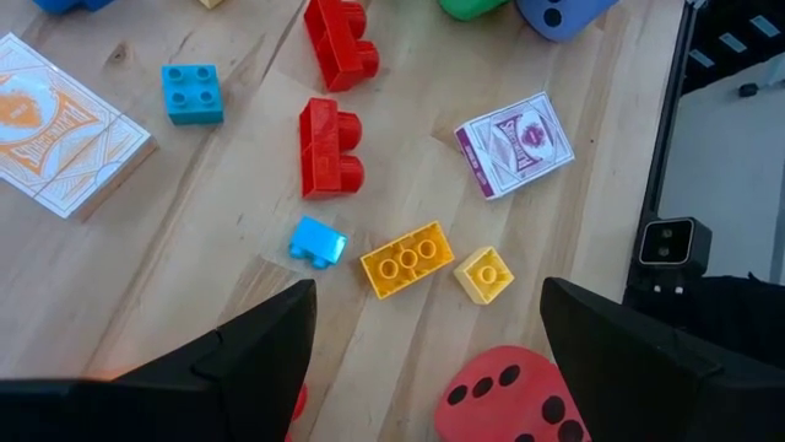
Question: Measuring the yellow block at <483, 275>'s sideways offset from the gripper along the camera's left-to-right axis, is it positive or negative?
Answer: Positive.

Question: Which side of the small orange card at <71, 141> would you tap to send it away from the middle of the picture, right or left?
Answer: Right.

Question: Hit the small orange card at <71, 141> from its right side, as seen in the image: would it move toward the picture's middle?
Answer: No.

